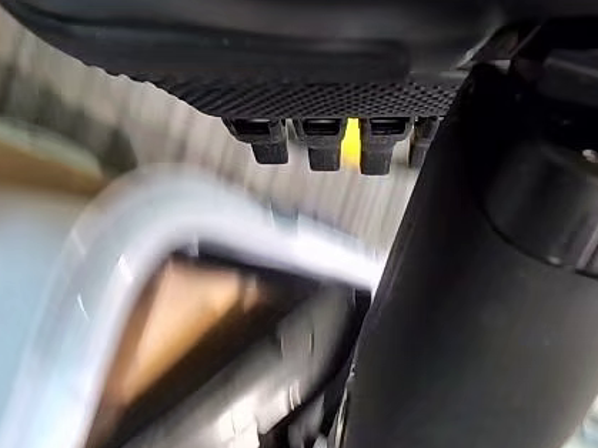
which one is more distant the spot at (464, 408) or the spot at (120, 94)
The spot at (120, 94), it's more distant.
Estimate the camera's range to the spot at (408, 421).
Somewhere near 8.0 centimetres.
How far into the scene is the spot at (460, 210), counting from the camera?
Estimated at 6.3 centimetres.
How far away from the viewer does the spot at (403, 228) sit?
Maybe 7.9 centimetres.
